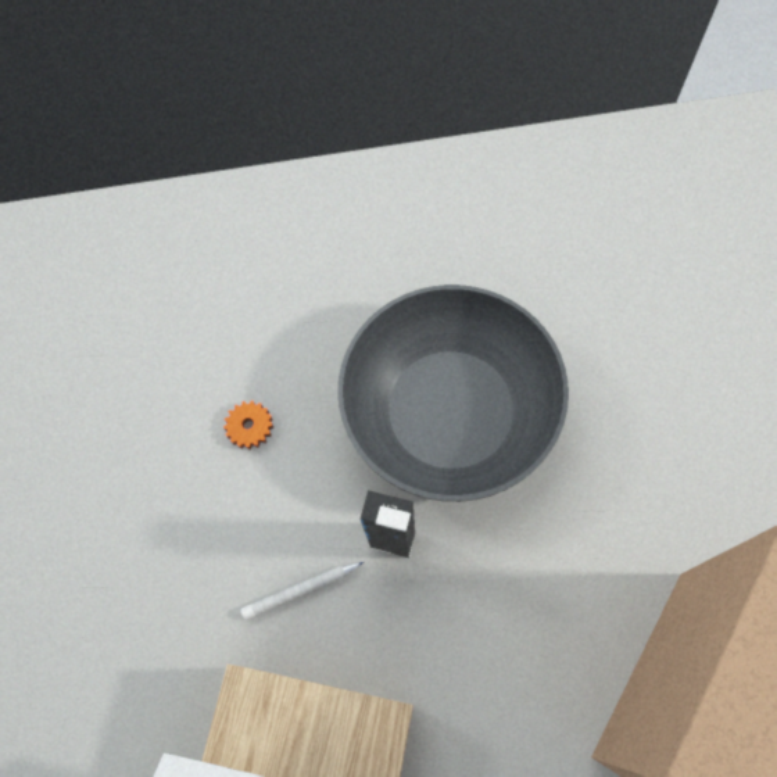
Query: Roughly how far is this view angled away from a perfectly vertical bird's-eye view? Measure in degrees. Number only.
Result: 21
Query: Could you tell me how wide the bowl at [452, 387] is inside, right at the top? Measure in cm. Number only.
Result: 15
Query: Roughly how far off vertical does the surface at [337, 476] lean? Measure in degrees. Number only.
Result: 90
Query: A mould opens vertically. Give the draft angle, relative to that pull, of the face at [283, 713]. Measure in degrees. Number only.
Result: 90
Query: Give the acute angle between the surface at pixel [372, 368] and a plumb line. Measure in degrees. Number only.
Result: 42
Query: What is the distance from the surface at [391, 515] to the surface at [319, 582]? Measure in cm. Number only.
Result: 11
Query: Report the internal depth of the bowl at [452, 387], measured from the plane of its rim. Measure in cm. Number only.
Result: 4
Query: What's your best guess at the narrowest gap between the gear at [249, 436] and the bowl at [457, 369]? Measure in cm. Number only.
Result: 6
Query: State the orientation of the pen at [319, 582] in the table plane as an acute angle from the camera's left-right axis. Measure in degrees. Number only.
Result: 23
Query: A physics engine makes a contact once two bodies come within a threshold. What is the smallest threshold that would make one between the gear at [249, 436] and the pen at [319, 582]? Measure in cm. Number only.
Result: 11
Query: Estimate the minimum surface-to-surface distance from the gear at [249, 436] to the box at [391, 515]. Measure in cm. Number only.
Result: 10
